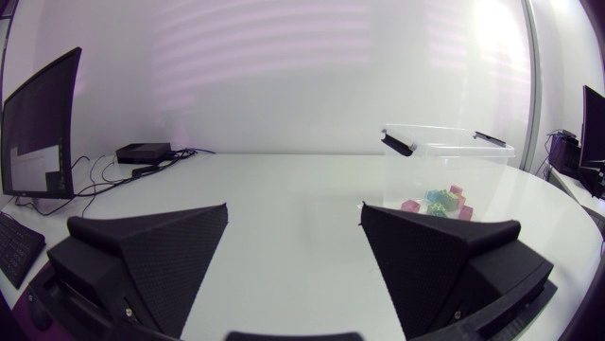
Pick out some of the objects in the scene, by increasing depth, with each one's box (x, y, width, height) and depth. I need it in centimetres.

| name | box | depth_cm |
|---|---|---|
| clear plastic storage box | [383, 124, 131, 97] | 28.7 |
| teal block | [426, 189, 14, 13] | 30.9 |
| pink block | [458, 206, 15, 15] | 31.8 |
| pink block | [401, 200, 20, 13] | 33.2 |
| black cable | [77, 149, 120, 48] | 78.1 |

